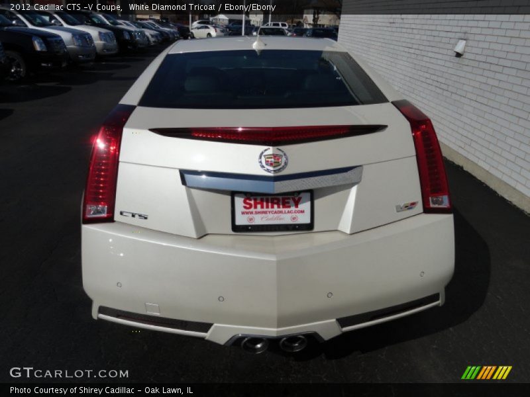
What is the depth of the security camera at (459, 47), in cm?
633.6
